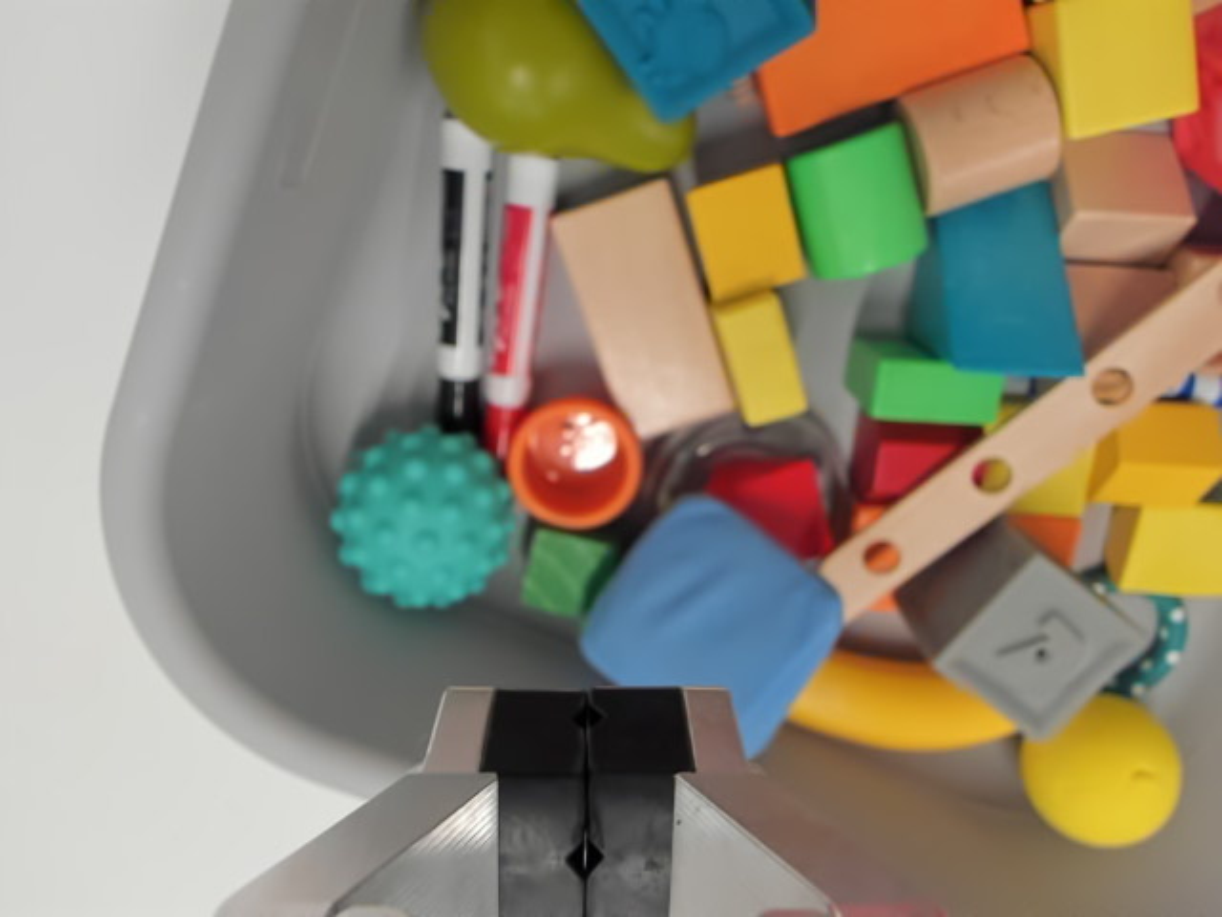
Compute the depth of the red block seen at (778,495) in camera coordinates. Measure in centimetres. 36.4 centimetres
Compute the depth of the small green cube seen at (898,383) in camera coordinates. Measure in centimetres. 34.6 centimetres
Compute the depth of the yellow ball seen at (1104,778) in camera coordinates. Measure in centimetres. 38.8 centimetres
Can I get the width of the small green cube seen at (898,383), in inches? 1.0 inches
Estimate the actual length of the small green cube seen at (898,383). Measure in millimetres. 58 millimetres
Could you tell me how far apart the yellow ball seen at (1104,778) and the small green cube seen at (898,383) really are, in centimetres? 18.5 centimetres
